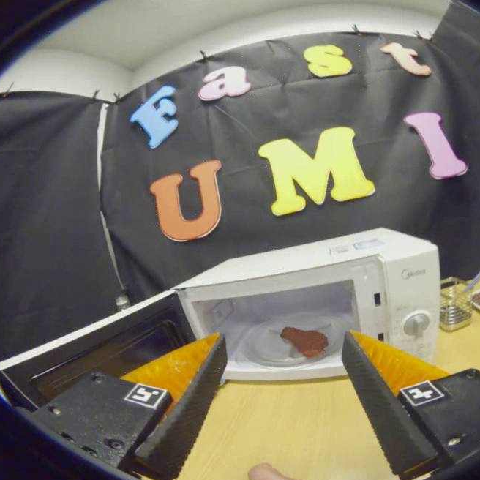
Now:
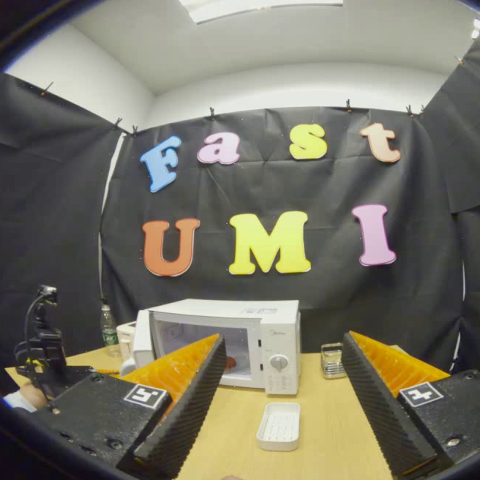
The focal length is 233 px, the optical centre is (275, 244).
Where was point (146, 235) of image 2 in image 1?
[157, 196]
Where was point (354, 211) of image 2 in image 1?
[406, 120]
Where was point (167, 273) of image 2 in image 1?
[192, 235]
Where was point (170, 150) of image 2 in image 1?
[163, 100]
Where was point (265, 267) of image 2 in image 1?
[318, 198]
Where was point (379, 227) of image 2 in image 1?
[440, 136]
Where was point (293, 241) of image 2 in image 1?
[346, 161]
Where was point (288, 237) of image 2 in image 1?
[338, 157]
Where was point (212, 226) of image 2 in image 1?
[238, 163]
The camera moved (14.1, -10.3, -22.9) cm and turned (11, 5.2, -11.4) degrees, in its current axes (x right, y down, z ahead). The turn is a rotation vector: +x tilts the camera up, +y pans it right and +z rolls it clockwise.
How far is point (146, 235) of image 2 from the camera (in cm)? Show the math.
Match in image 1: (157, 196)
Lens distortion: too large to triangulate
Estimated depth ~ 104.4 cm
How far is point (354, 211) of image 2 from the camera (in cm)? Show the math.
Match in image 1: (406, 120)
Lens distortion: too large to triangulate
Estimated depth ~ 100.1 cm
